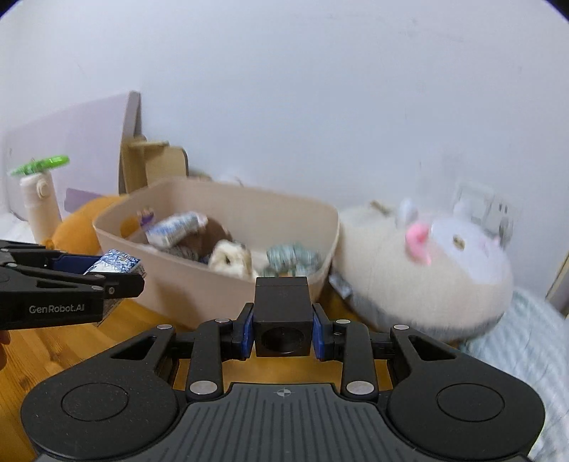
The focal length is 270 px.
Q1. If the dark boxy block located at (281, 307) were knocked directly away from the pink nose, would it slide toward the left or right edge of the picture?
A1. left

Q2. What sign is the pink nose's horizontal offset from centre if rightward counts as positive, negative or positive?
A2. positive

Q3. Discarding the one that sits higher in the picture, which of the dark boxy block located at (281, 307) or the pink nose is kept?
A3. the dark boxy block

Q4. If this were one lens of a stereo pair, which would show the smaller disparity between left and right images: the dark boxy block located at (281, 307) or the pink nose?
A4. the pink nose

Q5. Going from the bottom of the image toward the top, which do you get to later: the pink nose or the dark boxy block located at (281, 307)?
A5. the pink nose

